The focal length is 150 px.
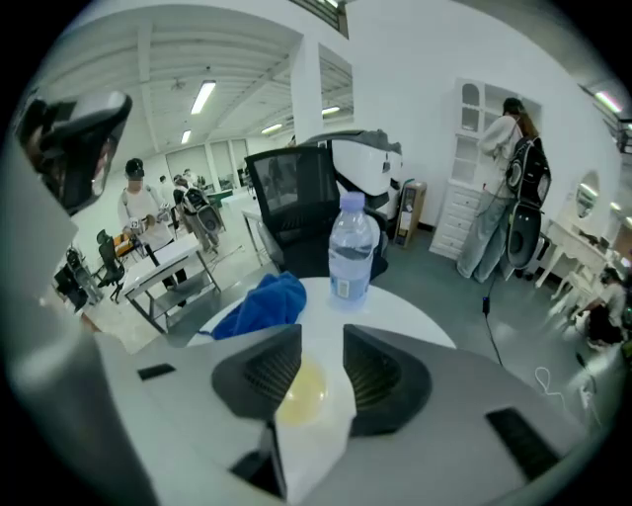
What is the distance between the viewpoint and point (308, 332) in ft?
0.76

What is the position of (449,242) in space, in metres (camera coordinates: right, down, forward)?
(1.314, -0.085, 1.248)

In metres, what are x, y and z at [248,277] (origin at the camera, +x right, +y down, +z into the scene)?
(-0.729, 0.262, 1.377)

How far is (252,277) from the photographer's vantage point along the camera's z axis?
4.500ft

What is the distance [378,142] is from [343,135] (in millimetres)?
228

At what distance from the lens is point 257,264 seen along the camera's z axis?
1800 millimetres

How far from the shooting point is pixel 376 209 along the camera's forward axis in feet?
3.18

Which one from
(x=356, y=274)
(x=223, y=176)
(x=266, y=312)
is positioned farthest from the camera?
(x=223, y=176)

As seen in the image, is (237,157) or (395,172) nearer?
(395,172)

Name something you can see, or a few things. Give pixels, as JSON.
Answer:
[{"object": "cup", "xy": [301, 390]}]

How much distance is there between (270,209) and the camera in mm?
698

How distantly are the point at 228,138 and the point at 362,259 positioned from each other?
7.00 meters

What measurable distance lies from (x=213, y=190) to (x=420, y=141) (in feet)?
21.30

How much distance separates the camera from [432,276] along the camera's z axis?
45.77 inches

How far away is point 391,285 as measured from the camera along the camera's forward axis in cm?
113.8

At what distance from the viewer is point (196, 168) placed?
402.8 centimetres

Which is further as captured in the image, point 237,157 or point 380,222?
point 237,157

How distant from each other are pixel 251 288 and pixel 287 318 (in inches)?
46.68
